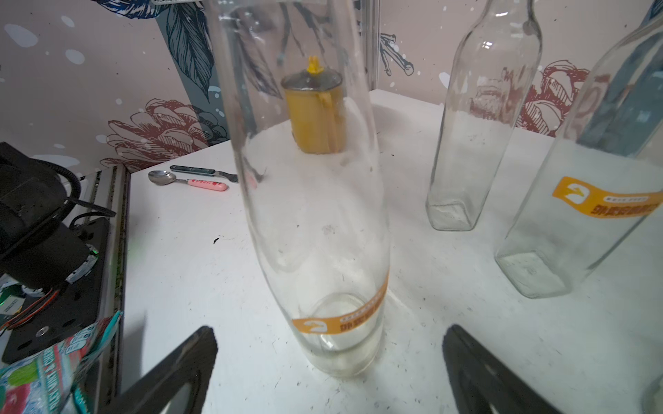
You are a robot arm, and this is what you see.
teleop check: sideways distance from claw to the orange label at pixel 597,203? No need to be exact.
Right: 18 cm.
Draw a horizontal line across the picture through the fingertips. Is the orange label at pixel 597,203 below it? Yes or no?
No.
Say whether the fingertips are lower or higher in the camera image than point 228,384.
Higher.
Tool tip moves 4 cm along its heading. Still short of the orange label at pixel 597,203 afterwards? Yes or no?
Yes.
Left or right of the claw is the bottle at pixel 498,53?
Right.
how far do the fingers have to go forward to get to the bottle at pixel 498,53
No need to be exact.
16 cm.
